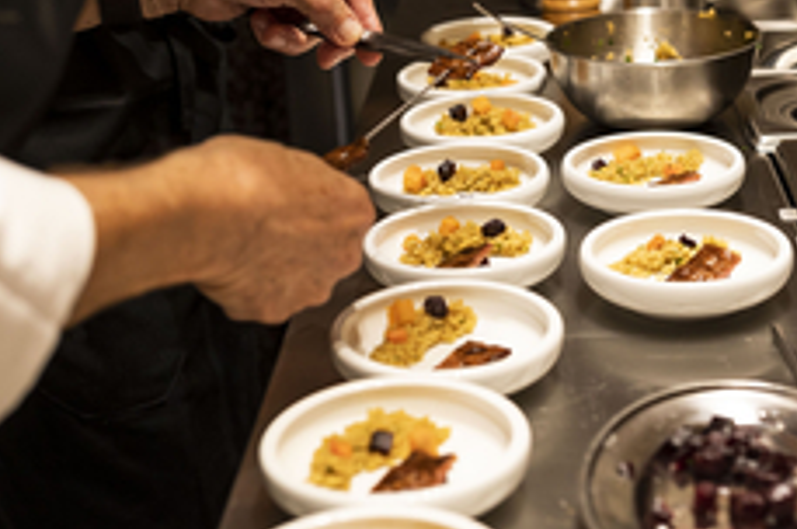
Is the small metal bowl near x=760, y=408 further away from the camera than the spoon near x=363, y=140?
no

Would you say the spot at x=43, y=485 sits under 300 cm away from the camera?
yes

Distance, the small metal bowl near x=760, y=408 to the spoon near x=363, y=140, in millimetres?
I'd say 565 mm.

